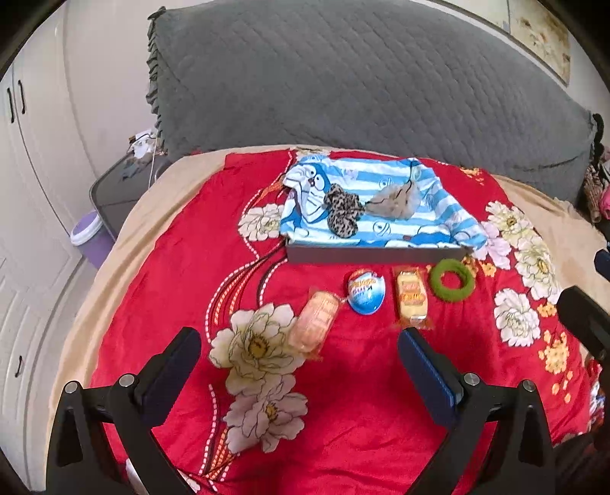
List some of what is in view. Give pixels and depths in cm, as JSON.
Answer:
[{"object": "beige scrunchie", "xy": [397, 202], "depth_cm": 38.2}, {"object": "leopard scrunchie", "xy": [343, 214], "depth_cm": 39.1}, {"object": "red floral blanket", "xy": [343, 400], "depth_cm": 22.4}, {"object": "grey tray", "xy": [374, 254], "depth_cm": 34.2}]

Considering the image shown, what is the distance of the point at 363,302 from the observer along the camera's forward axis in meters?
0.286

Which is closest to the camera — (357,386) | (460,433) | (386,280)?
(460,433)

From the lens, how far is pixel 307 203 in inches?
17.87

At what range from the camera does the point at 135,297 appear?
0.298 m

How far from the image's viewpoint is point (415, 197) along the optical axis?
1.247 ft

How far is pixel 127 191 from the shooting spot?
70.0 cm

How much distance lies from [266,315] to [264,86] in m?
0.651

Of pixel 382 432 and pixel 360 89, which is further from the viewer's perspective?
pixel 360 89

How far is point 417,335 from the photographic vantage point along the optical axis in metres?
0.099

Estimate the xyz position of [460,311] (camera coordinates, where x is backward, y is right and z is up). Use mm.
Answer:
(-281, 231, -73)

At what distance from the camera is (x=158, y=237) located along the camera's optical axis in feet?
1.275

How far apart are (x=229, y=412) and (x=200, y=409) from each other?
34 mm

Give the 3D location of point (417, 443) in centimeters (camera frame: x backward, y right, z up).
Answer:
(-17.4, 12.5, -19.7)

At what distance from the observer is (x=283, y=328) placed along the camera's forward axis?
0.941 ft

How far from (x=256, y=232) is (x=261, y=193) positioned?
0.372 ft

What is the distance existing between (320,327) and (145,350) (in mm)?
232

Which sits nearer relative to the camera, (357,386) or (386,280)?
(357,386)
